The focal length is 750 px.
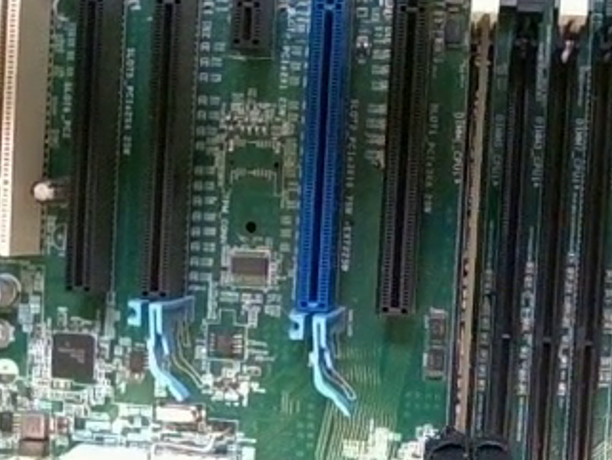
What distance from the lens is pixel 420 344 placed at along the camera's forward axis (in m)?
0.190

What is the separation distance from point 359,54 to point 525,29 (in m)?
0.044

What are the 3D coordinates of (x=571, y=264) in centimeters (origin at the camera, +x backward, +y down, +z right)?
(-18.0, 0.8, 6.6)

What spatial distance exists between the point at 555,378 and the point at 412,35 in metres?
0.092

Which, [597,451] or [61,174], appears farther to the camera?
[61,174]

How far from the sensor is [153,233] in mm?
196

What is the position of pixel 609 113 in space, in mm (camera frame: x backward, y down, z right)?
(-177, -29, 74)

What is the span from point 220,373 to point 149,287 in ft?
0.096

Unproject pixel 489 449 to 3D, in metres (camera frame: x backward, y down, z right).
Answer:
(-0.147, 0.044, 0.037)

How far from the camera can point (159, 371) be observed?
0.188 m

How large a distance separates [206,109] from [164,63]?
15 millimetres

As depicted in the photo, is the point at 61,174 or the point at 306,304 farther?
the point at 61,174

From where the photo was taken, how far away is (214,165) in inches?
7.95

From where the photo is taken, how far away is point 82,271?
201mm

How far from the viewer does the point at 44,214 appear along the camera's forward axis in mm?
210

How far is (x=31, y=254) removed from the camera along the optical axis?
0.675 ft

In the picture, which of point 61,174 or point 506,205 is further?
point 61,174

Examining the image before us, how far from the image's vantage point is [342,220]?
0.638 feet

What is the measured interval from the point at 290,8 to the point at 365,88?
2.9 cm

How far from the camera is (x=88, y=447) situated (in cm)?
20.6

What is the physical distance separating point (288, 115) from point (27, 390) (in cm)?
10.3
